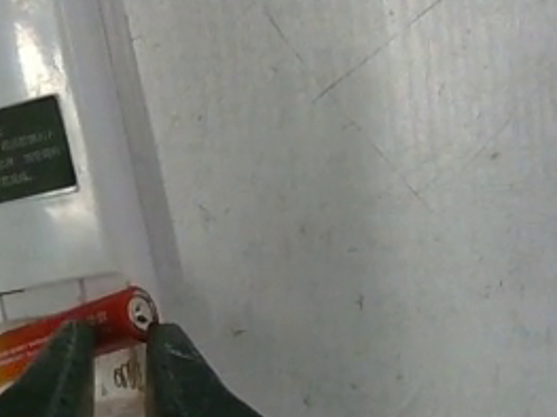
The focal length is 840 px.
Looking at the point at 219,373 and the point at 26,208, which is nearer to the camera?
the point at 26,208

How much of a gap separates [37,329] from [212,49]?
63 millimetres

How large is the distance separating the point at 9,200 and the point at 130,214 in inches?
0.90

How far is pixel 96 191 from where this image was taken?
151mm

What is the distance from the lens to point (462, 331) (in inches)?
6.66

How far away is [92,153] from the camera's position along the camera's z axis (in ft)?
0.494

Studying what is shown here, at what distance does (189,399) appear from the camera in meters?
0.104

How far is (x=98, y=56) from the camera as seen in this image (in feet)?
0.499

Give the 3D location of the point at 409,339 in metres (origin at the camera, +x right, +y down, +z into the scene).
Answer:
(0.025, 0.026, 0.170)

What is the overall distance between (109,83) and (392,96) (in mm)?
53

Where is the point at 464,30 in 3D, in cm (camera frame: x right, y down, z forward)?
(3.3, -3.2, 16.0)

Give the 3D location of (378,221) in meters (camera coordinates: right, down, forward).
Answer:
(0.018, 0.003, 0.166)

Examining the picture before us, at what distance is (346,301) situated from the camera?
0.169m

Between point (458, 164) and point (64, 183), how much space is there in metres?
0.074

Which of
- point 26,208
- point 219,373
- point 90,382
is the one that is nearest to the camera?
point 90,382

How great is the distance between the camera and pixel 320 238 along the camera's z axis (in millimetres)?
167

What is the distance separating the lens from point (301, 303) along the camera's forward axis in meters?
0.169

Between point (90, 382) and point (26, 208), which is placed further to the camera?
point (26, 208)

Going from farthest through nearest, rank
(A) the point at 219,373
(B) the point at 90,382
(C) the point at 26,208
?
(A) the point at 219,373 → (C) the point at 26,208 → (B) the point at 90,382

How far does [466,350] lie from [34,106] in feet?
0.313

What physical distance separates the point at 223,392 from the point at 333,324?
6.4 centimetres

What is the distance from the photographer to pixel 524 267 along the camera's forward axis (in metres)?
0.167
